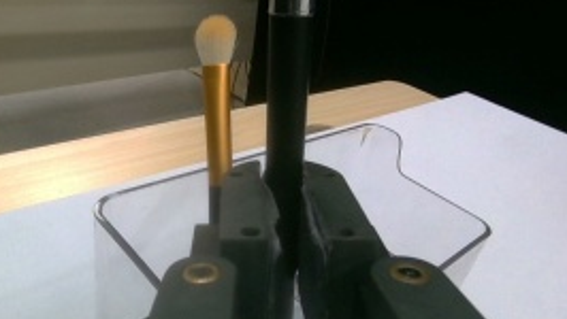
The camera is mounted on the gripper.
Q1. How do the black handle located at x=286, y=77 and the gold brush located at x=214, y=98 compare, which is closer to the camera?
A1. The black handle.

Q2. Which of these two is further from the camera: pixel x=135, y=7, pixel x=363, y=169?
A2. Pixel x=135, y=7.

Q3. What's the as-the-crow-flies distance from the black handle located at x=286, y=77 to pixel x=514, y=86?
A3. 1271 millimetres.

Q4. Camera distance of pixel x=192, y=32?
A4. 1709 millimetres.

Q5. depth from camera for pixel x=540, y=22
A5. 1145 millimetres.

